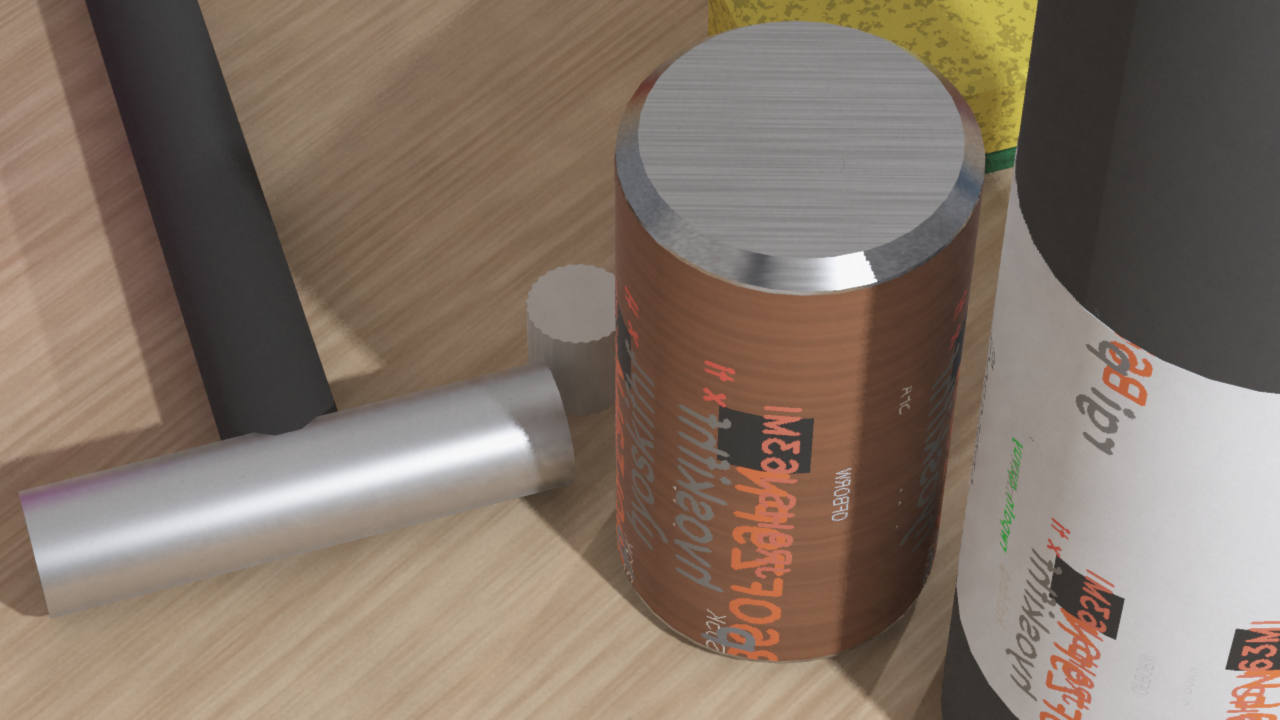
Tell me the depth offset from point [1243, 495] to the cap seen at [575, 334].
A: 26.9 cm
B: 15.7 cm
Answer:
B
How much is the distance from the hammer seen at [261, 374] to the cap seen at [575, 334]?
A: 3.1 cm
B: 6.6 cm
C: 1.5 cm
Answer:
B
Give the depth of the can seen at [789, 333] relative to the camera.
A: 31.0 cm
B: 54.9 cm
C: 17.5 cm
Answer:
B
How far away from the viewer does the hammer seen at [261, 374] sit?
A: 43.8 cm
B: 64.7 cm
Answer:
B
Less than 20 cm between the lens and point [1086, 307]?
A: No
B: Yes
Answer:
A
I'd like the distance from the camera to point [608, 306].
A: 30.9 cm
B: 14.4 cm
C: 141.5 cm
D: 66.1 cm
Answer:
D
What distance is point [846, 628] from the camera at?
A: 141.7 cm
B: 213.6 cm
C: 62.3 cm
D: 94.0 cm
Answer:
C
How far does point [845, 323] lie from the point of view of this shot?
A: 54.8 cm
B: 113.5 cm
Answer:
A
